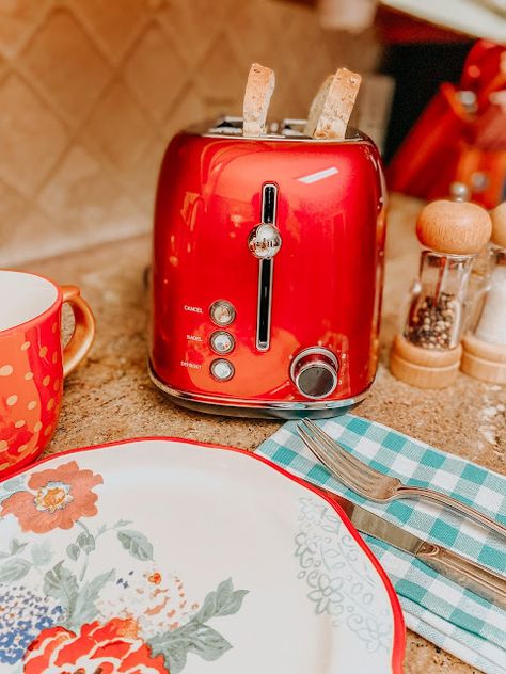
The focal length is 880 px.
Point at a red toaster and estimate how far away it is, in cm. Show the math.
Location: (267, 271)
Endpoints: (261, 416), (273, 124)
Span in the image = sqrt((273 - 261)^2 + (416 - 124)^2) = 292 px
Physical span ≈ 19.0 cm
Distance = focal length * physical span / span in the image = 880 * 19.0 / 292 = 57.3 cm
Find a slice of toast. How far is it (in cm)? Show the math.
Location: (257, 99)
Endpoints: (252, 135), (262, 65)
Span in the image = sqrt((262 - 252)^2 + (135 - 65)^2) = 71 px
Physical span ≈ 4.6 cm
Distance = focal length * physical span / span in the image = 880 * 4.6 / 71 = 57.0 cm
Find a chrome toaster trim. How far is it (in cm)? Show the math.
Location: (256, 405)
Endpoints: (156, 386), (361, 401)
Span in the image = sqrt((361 - 156)^2 + (401 - 386)^2) = 206 px
Physical span ≈ 13.9 cm
Distance = focal length * physical span / span in the image = 880 * 13.9 / 206 = 59.4 cm
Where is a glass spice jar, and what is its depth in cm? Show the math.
Location: (440, 292)
Endpoints: (418, 386), (463, 186)
Span in the image = sqrt((463 - 418)^2 + (386 - 186)^2) = 205 px
Physical span ≈ 15.5 cm
Distance = focal length * physical span / span in the image = 880 * 15.5 / 205 = 66.5 cm
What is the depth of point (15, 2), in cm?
76.0
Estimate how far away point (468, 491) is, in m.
0.56
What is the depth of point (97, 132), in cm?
88.1
